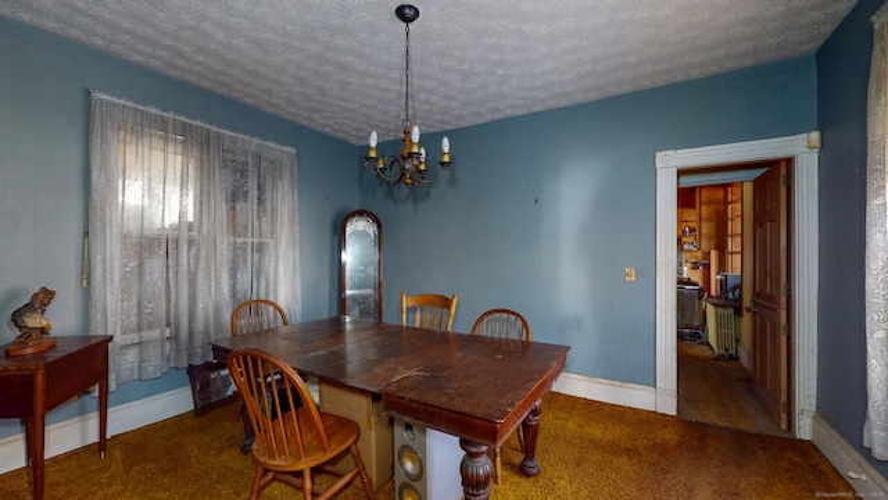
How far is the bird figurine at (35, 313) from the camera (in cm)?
183.1
